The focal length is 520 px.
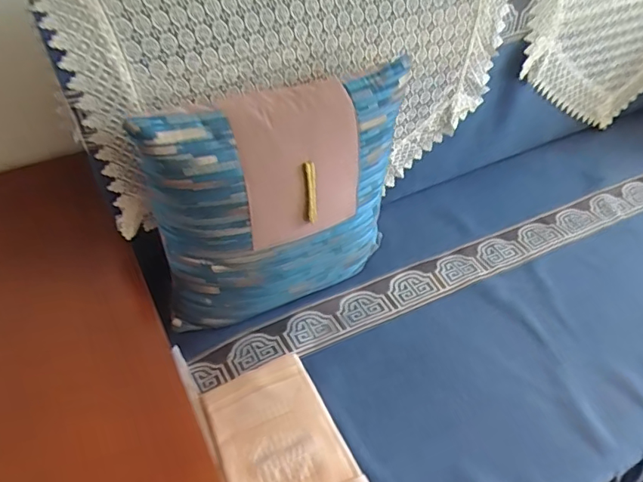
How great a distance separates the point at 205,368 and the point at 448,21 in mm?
713

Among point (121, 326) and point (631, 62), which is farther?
point (631, 62)

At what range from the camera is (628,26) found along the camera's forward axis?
45.48 inches

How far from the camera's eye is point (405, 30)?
869 millimetres

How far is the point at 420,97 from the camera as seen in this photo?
3.187 feet

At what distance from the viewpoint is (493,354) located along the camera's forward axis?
85.3 cm

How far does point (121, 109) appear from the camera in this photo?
689 millimetres

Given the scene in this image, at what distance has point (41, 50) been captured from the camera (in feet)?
2.38

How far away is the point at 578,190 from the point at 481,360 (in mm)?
545

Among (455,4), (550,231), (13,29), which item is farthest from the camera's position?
(550,231)

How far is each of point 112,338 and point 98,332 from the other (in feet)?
0.08

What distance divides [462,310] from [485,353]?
80 millimetres

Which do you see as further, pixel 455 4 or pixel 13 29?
pixel 455 4

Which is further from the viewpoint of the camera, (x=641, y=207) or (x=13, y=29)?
(x=641, y=207)

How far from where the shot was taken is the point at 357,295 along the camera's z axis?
3.062 feet

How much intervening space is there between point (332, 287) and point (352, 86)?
360 mm

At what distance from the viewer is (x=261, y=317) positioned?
2.930ft

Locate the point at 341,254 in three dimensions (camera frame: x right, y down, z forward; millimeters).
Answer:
(34, 23, 887)

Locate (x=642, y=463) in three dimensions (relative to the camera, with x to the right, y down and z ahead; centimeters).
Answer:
(50.4, 35.0, 83.4)

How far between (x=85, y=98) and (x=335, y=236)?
41.2 cm

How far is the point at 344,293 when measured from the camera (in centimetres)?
93.3

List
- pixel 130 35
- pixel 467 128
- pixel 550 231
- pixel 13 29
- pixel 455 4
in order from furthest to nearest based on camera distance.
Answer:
pixel 467 128, pixel 550 231, pixel 455 4, pixel 13 29, pixel 130 35

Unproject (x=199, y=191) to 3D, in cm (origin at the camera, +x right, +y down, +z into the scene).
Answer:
(-16.1, -6.5, 68.3)
